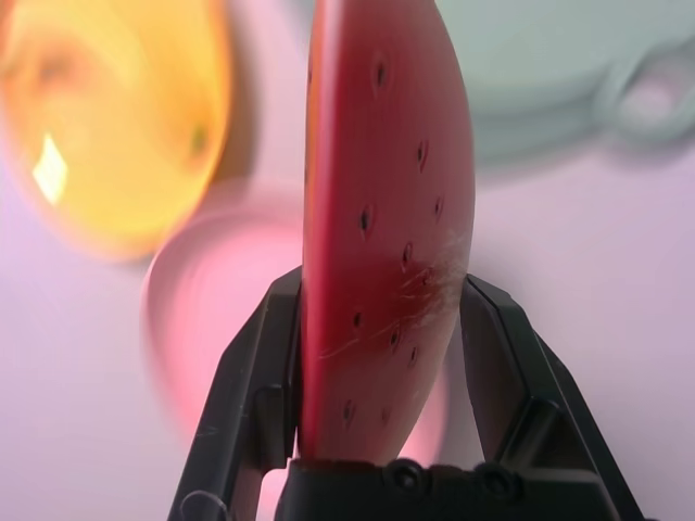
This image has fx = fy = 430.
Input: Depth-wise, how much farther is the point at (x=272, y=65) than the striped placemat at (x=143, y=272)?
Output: I don't see any striped placemat in this image.
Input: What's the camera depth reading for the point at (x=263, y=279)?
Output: 0.247 m
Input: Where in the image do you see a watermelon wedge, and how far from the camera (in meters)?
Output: (x=380, y=229), 0.083 m
